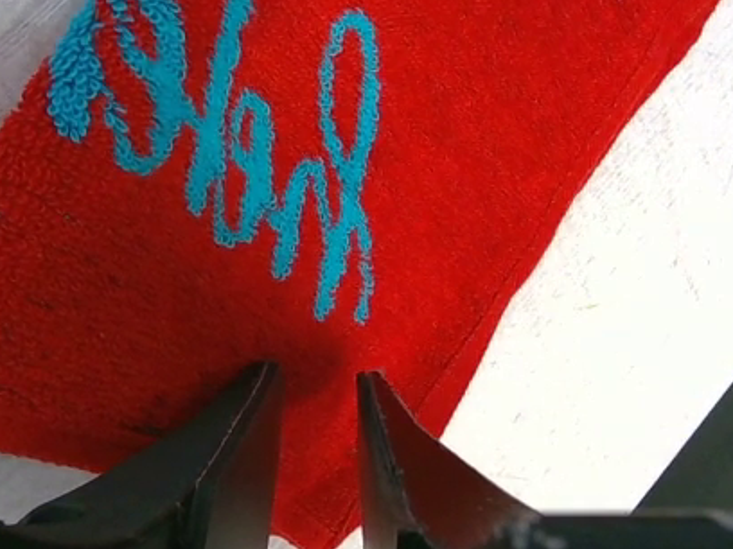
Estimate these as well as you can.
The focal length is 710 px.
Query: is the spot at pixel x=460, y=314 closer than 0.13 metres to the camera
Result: no
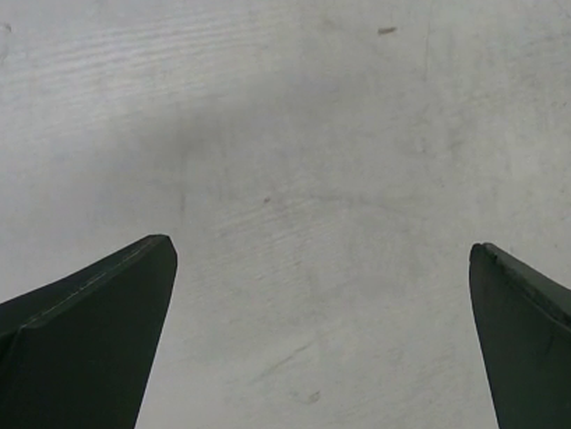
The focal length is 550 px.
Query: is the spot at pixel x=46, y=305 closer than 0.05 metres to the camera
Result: no
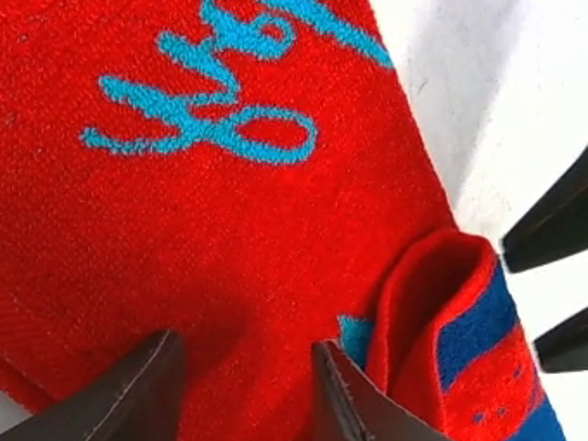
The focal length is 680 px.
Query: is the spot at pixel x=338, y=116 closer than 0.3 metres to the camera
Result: yes
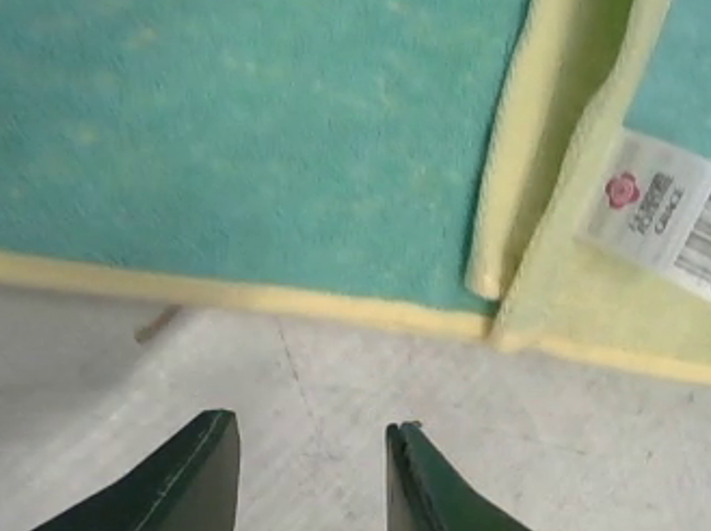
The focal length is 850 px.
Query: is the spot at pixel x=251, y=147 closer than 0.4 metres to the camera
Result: yes
